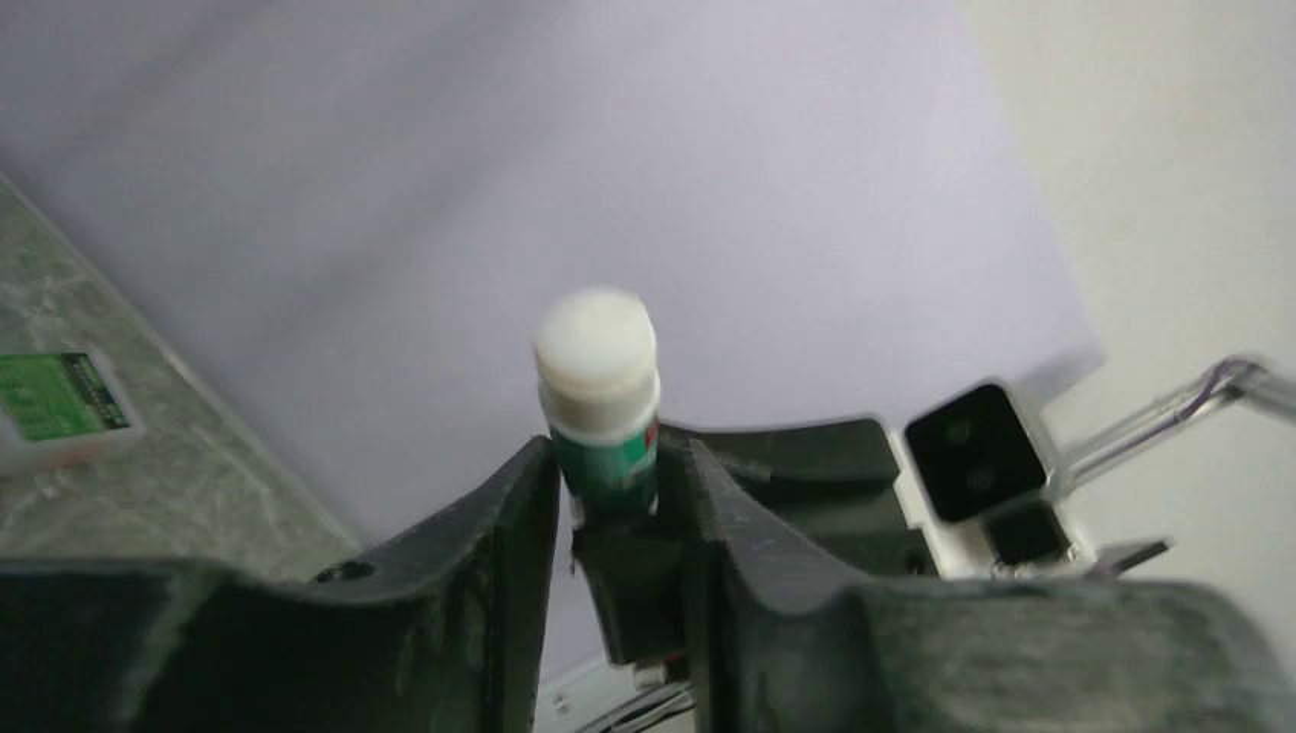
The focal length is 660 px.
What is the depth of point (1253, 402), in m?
0.704
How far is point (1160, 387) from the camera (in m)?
0.830
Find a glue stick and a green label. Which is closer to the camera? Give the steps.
Glue stick: at (596, 336), depth ≈ 11.1 cm
Green label: at (60, 405), depth ≈ 50.5 cm
Comparison: 11.1 < 50.5
Closer to the camera: glue stick
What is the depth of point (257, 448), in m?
0.714
